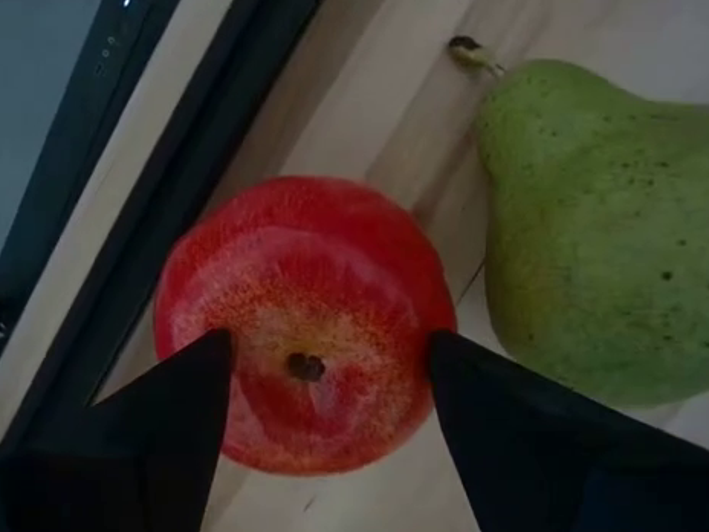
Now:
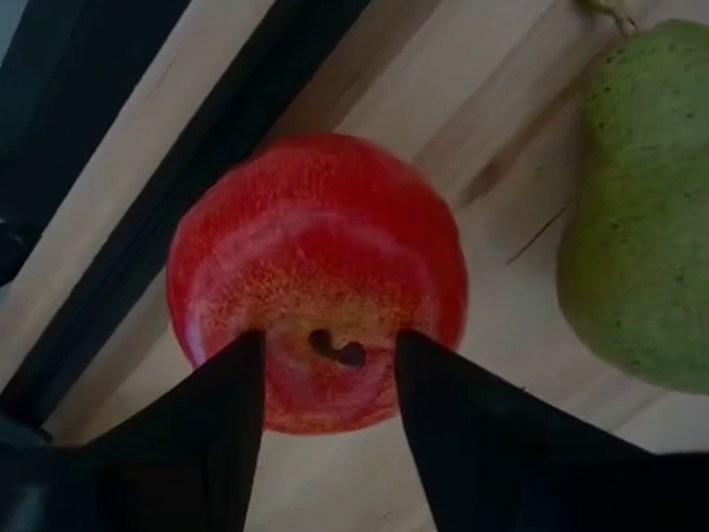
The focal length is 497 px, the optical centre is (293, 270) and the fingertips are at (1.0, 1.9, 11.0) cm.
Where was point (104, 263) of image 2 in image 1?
[74, 325]
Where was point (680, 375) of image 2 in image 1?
[602, 381]
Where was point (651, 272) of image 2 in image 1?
[544, 277]
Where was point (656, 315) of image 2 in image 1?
[558, 320]
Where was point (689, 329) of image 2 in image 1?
[590, 328]
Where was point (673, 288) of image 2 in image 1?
[565, 289]
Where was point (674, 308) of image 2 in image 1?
[571, 308]
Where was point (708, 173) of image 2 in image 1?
[575, 179]
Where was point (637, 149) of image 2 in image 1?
[518, 169]
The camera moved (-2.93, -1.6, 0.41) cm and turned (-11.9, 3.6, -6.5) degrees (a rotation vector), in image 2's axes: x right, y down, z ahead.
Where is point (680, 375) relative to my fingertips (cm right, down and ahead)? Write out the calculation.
Same point in image 1: (602, 381)
Lens distortion: small
With the camera's turn undone = (602, 381) rotated by (11.9, -3.6, 6.5) degrees = (544, 304)
Parallax in x = 544 - 680 = -136 px
Pixels from centre = 544 - 293 = 251 px
Depth = (focal length * move right - pixels from centre * move ahead) / parallax = (497 * (-2.93) - 251 * 0.41) / (-136) = (-1456.21 - 102.91) / (-136) = -1559.12 / (-136) = 11.5 cm
Right of the camera ~ 9.1 cm
Down from the camera ~ 2.5 cm
Offset = (right, down, depth) - fingertips = (9.1, 2.5, 11.5) - (1.0, 1.9, 11.0) = (8.1, 0.6, 0.5) cm
Between the fingers? no
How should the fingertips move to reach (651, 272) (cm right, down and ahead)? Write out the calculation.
Same point in image 1: (544, 277)
Lens distortion: small
With the camera's turn undone = (544, 277) rotated by (11.9, -3.6, 6.5) degrees = (512, 201)
Parallax in x = 512 - 651 = -139 px
Pixels from centre = 512 - 293 = 219 px
Depth = (focal length * move right - pixels from centre * move ahead) / parallax = (497 * (-2.93) - 219 * 0.41) / (-139) = (-1456.21 - 89.79) / (-139) = -1546 / (-139) = 11.1 cm
Right of the camera = (x - centre x) * depth / focal length = (651 - 293) * 11.1 / 497 = 8.0 cm
Down from the camera = (y - centre y) * depth / focal length = (272 - 270) * 11.1 / 497 = 0.0 cm
Offset = (right, down, depth) - fingertips = (8.0, 0.0, 11.1) - (1.0, 1.9, 11.0) = (7.0, -1.9, 0.1) cm
Between the fingers? no
